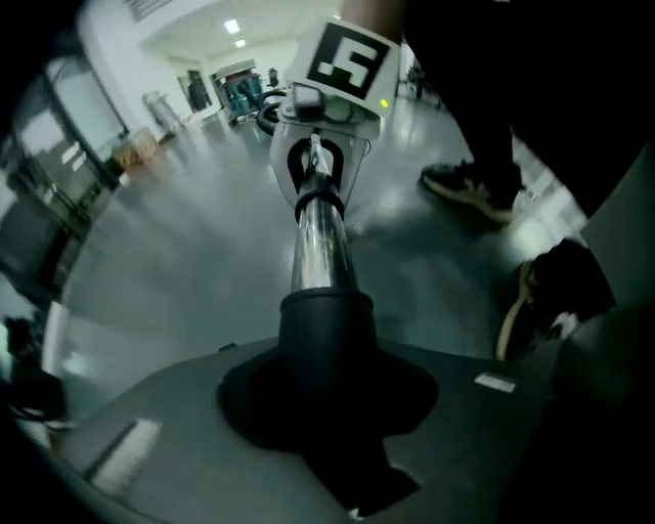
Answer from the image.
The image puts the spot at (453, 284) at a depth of 23.9cm.
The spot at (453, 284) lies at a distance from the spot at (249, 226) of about 43.6cm.
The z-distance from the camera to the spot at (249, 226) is 32.0cm.
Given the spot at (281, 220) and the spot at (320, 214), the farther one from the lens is the spot at (281, 220).
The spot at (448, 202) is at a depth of 33.7cm.
